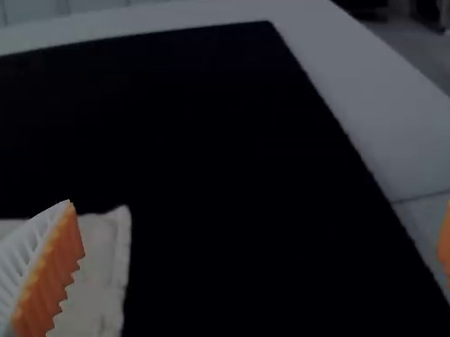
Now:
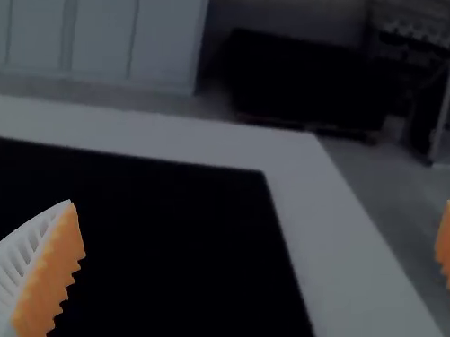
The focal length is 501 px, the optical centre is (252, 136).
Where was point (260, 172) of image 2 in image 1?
[268, 21]
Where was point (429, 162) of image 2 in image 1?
[442, 29]
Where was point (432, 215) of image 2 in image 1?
out of view
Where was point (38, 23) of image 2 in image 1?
out of view
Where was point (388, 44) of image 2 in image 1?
out of view
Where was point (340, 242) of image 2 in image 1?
[363, 65]
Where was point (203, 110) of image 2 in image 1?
hidden
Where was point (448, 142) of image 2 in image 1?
out of view
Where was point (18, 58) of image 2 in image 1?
[15, 16]
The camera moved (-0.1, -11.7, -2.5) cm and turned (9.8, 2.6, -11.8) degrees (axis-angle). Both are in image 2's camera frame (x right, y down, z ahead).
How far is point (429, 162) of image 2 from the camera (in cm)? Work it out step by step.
Match in image 1: (442, 29)
Lens distortion: too large to triangulate
Depth by eye ≈ 337.1 cm
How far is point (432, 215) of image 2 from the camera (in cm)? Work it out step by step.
Match in image 1: out of view, so can't triangulate
Depth by eye ≈ 259.3 cm
